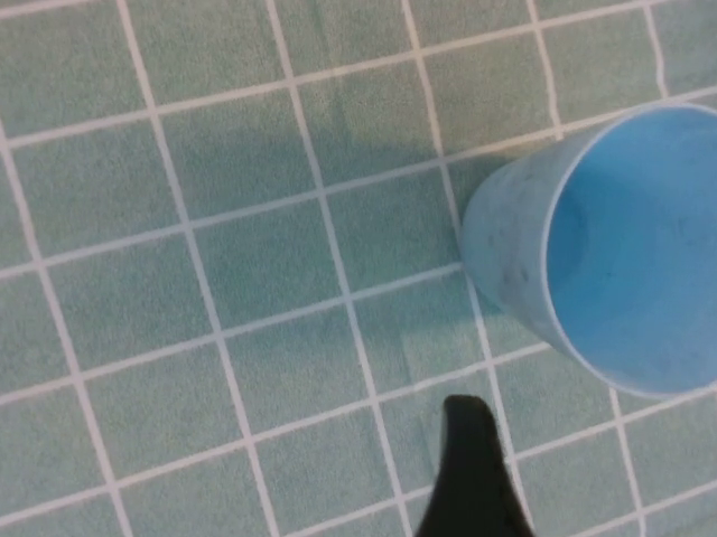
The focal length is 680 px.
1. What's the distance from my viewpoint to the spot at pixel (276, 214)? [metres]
Somewhere near 0.259 m.
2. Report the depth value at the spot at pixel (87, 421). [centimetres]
24.7 cm, roughly.
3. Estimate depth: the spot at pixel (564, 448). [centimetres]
29.0 cm, roughly.
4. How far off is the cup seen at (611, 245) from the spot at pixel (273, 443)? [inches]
Best guess: 6.0 in.
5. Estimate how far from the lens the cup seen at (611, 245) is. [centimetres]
The cup seen at (611, 245) sits about 27.1 cm away.
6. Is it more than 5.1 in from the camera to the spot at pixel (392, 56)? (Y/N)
Y
